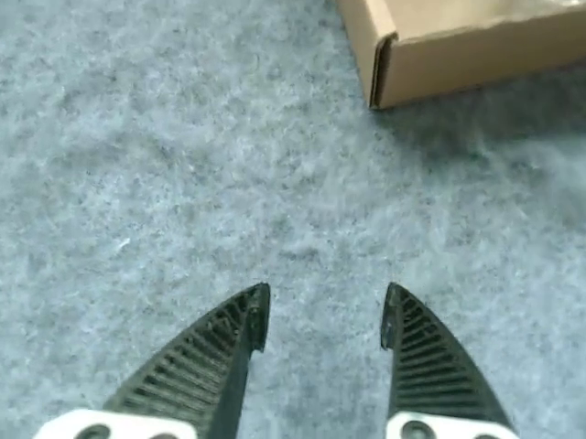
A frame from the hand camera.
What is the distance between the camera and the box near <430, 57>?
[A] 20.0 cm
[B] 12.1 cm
[B] 12.1 cm
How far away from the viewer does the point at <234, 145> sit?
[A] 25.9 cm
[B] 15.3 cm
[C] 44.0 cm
[B] 15.3 cm
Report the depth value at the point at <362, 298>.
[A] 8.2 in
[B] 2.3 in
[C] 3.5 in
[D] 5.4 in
[D] 5.4 in
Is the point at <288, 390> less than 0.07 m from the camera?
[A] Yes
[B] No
[B] No
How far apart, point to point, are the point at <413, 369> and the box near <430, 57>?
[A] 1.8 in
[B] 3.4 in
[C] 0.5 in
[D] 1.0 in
[B] 3.4 in
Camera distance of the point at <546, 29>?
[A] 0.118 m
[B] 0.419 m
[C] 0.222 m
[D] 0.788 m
[A] 0.118 m
